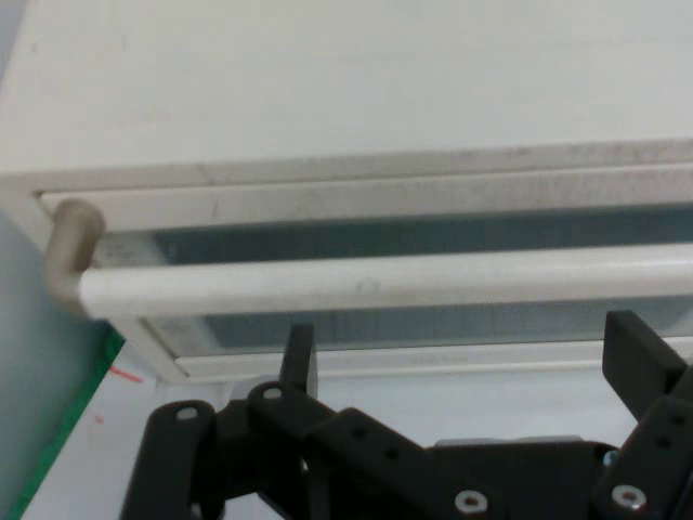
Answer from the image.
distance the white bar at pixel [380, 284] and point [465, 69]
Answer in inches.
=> approx. 4.1 inches
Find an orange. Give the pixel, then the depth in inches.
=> no orange in view
